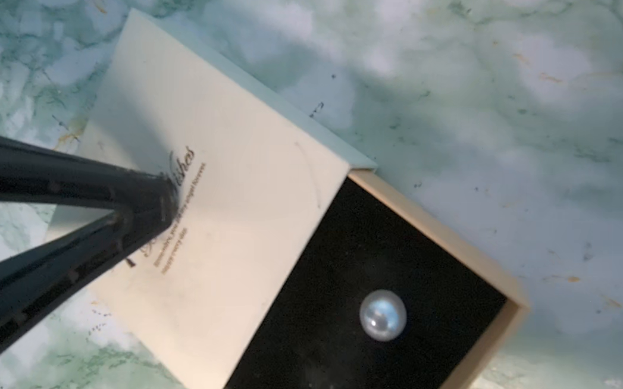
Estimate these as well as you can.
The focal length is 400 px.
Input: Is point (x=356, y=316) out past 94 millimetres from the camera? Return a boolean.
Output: true
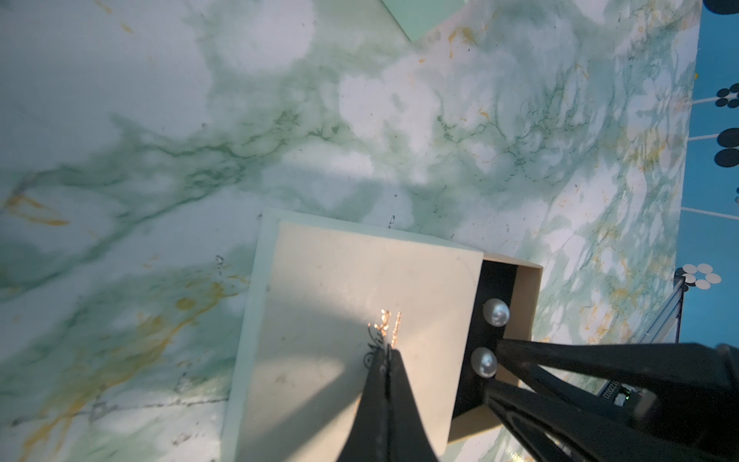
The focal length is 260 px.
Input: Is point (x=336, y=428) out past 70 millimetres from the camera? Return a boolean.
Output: true
